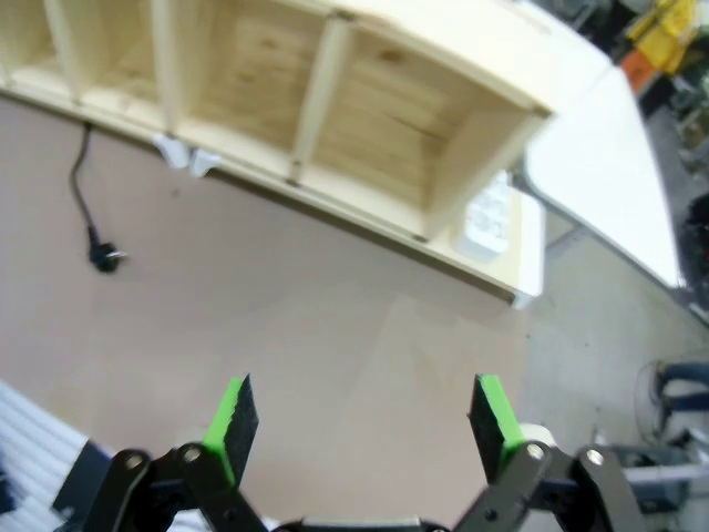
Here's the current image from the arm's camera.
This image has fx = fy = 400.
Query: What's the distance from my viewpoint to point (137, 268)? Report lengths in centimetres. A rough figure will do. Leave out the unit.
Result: 48
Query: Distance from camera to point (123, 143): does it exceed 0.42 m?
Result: Yes.
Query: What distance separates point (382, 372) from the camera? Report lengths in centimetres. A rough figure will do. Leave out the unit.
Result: 53
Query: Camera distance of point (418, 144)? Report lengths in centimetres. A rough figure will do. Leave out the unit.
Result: 61
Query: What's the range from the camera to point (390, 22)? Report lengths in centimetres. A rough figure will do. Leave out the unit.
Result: 29
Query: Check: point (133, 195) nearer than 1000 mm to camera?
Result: Yes.
